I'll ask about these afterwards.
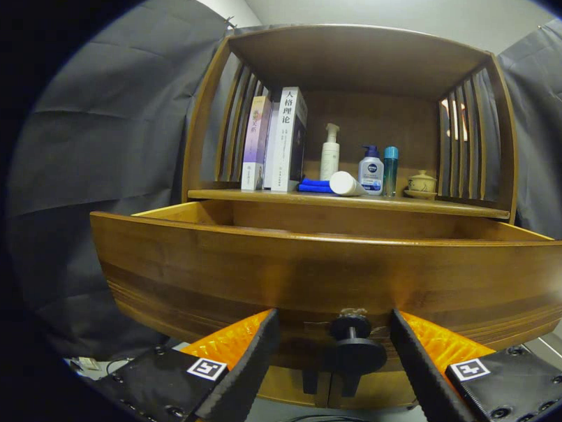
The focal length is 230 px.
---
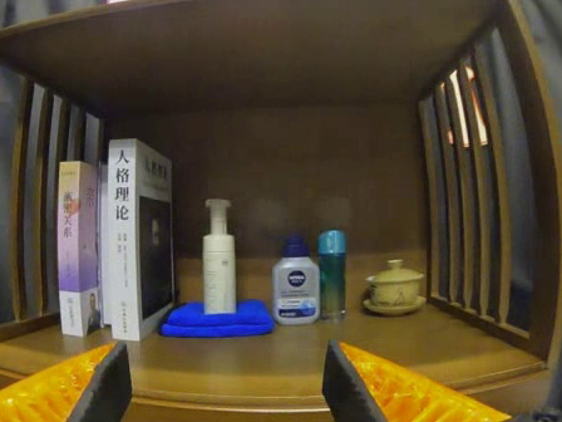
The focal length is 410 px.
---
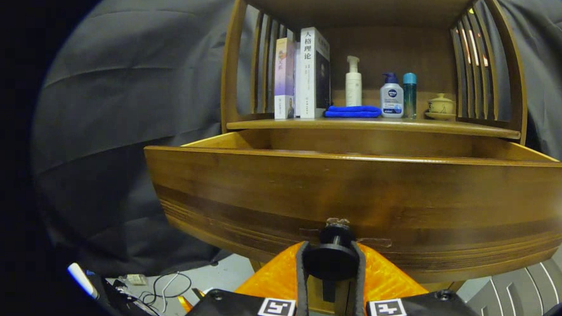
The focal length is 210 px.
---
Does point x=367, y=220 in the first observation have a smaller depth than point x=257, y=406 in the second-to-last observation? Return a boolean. false
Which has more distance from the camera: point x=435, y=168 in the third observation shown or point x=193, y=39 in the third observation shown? point x=193, y=39 in the third observation shown
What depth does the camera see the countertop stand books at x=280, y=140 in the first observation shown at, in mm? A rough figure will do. roughly 459 millimetres
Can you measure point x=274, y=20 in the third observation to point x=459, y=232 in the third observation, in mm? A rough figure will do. roughly 701 millimetres
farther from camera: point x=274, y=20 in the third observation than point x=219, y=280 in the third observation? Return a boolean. false
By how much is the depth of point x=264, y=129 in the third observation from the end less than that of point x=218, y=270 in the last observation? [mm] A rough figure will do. 519 millimetres
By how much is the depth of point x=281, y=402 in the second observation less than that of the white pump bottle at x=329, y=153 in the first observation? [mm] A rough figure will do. 235 millimetres
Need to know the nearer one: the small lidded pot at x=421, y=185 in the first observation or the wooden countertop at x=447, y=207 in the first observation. the wooden countertop
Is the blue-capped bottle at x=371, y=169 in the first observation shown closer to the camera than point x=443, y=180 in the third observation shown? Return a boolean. false
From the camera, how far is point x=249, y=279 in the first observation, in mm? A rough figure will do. roughly 142 millimetres
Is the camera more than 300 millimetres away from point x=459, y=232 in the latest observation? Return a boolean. false
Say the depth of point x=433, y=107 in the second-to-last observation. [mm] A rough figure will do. roughly 619 millimetres
